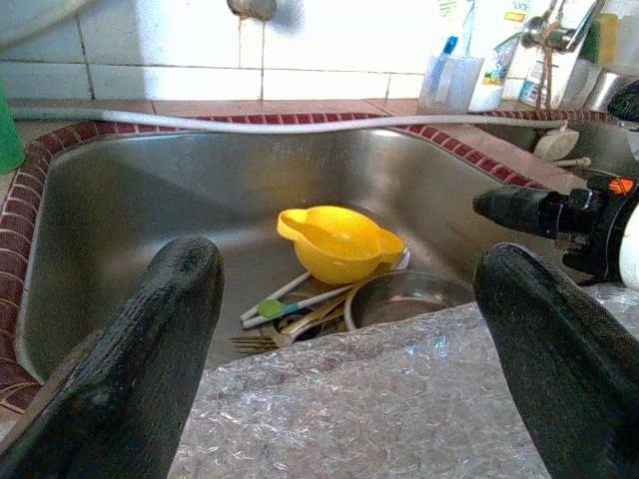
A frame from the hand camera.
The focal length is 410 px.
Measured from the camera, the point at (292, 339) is 37.8 cm away.
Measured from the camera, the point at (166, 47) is 42.5 cm away.
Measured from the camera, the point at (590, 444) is 6.3 cm away.
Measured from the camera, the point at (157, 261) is 8.6 cm away.
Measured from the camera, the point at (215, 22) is 43.3 cm away.
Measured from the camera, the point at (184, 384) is 7.8 cm away.
